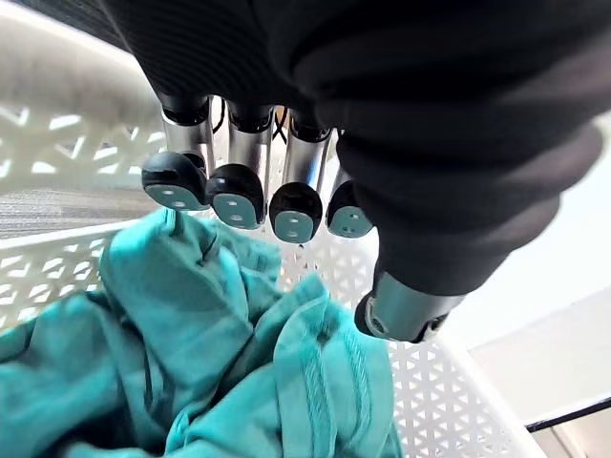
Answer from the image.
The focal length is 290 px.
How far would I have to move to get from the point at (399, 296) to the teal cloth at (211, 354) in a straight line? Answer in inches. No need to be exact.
about 5 inches
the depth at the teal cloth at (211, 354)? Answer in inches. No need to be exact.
about 6 inches
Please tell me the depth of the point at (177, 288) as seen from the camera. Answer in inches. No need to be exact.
about 6 inches
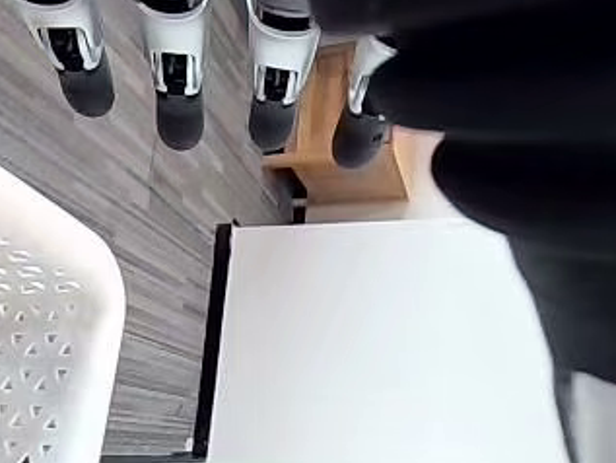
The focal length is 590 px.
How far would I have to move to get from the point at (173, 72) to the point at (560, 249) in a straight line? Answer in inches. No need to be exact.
about 5 inches
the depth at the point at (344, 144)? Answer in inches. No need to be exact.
about 8 inches
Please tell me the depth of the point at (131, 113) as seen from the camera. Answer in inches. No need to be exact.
about 45 inches
